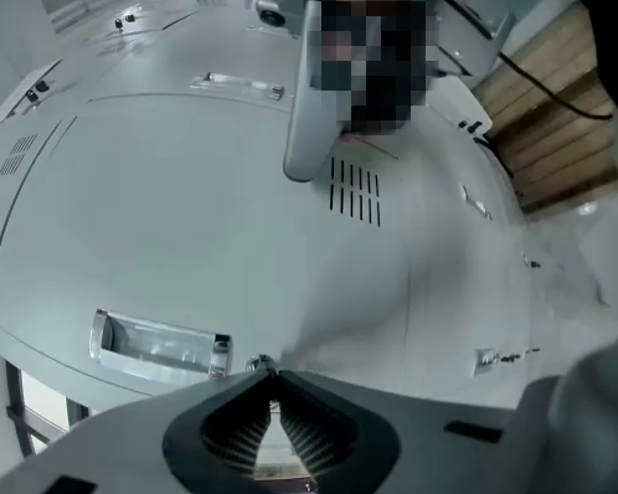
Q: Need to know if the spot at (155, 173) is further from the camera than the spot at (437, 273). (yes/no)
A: no
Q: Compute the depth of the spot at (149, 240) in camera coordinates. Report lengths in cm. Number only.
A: 10.8
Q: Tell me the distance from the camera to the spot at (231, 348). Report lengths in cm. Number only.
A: 10.9
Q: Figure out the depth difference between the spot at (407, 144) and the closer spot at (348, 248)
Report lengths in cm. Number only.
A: 10.9
